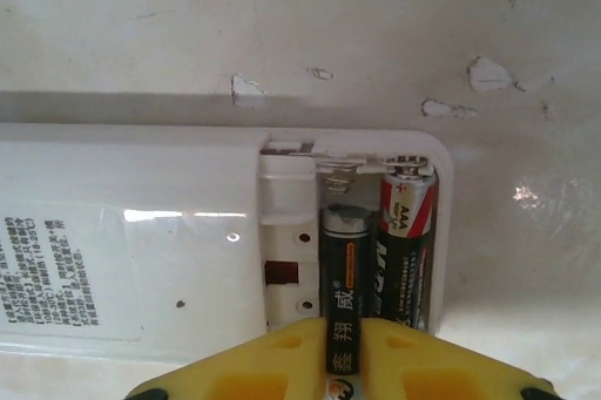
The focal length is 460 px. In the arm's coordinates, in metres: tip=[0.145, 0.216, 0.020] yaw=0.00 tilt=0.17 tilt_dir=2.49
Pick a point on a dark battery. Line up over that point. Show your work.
Dark battery: at (345, 290)
Spot straight below the gripper: (346, 340)
Gap right in the image ~ 0.000 m
Gap up in the image ~ 0.012 m
Image right, in the arm's axes = (cos(yaw), sin(yaw)) = (cos(0.00), sin(0.00)) = (1.000, 0.000)
Image up, in the arm's axes = (-sin(yaw), cos(yaw)) = (0.000, 1.000)
Move = gap right * image right + gap up * image up = 0.000 * (1.000, 0.000) + 0.012 * (0.000, 1.000) = (0.000, 0.012) m
Target = tip + move = (0.145, 0.216) + (0.000, 0.012) = (0.145, 0.228) m
Distance to move = sqrt(0.000**2 + 0.012**2) = 0.012 m
Lined up already (within 0.02 m)? 0.012 < 0.02, so yes
